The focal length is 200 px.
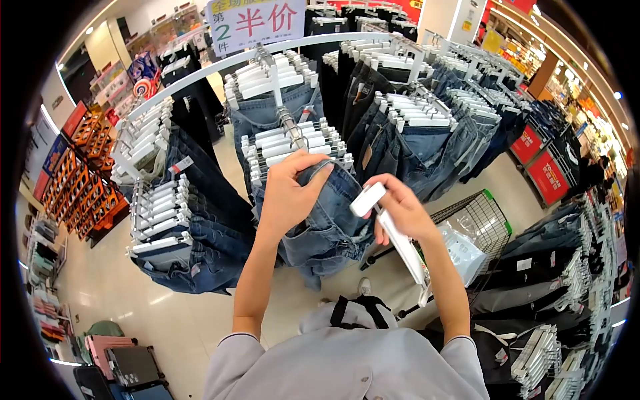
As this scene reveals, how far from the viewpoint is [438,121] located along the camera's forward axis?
69.3 centimetres

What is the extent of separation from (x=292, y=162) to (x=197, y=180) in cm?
59.2

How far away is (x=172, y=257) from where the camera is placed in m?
0.548

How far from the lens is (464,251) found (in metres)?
1.079

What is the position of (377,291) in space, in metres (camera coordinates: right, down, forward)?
(0.369, 0.601, 1.461)

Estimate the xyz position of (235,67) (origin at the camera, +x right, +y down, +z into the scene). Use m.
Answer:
(-0.385, -0.593, 0.604)

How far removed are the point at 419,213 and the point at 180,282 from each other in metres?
0.878

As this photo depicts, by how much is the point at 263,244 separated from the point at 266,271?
57mm

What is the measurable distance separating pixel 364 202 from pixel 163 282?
806mm

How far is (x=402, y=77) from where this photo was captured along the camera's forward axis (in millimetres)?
699

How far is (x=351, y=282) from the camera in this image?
158.5 cm

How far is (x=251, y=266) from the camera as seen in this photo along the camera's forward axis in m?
0.299

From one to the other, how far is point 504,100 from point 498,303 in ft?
4.712

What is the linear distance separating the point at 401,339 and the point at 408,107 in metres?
0.814

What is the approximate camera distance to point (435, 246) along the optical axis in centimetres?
32.5

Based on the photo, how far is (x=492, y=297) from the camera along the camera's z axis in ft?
3.105

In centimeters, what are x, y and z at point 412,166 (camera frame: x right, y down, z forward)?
(36.9, -21.0, 84.0)

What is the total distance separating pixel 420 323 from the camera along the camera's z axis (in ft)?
4.100
